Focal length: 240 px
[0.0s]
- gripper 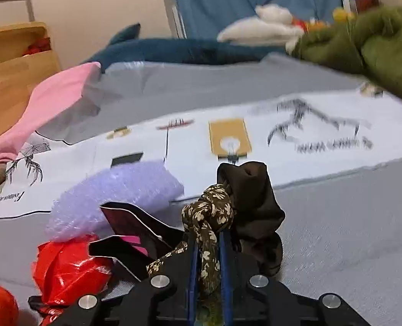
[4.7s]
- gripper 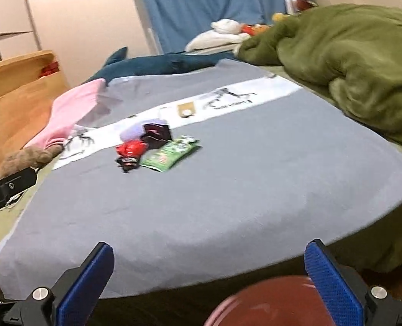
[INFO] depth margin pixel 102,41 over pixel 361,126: 1021 millimeters
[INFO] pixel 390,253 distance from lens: 361 millimeters
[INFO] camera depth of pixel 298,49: 760 millimeters
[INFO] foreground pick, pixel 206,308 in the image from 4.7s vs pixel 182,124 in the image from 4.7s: pixel 206,308 in the image from 4.7s
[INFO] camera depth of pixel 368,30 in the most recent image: 399 millimeters
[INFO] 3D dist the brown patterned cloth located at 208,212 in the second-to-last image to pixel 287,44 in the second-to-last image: 1102 millimeters
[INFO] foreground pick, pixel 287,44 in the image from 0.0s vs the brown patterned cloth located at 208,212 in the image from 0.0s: the brown patterned cloth located at 208,212 in the image from 0.0s
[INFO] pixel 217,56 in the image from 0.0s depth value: 977 millimeters
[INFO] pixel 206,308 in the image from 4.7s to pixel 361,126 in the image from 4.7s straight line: 457 millimeters
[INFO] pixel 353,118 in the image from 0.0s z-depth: 353 millimeters
